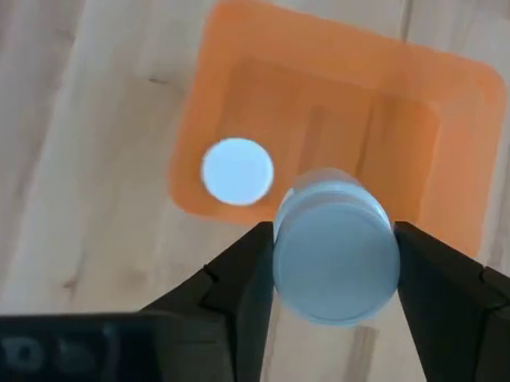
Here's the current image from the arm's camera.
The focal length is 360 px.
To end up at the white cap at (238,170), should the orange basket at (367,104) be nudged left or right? Left.
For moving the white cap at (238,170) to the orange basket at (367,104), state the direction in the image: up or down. Up.
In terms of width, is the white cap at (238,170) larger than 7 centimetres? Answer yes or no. No.
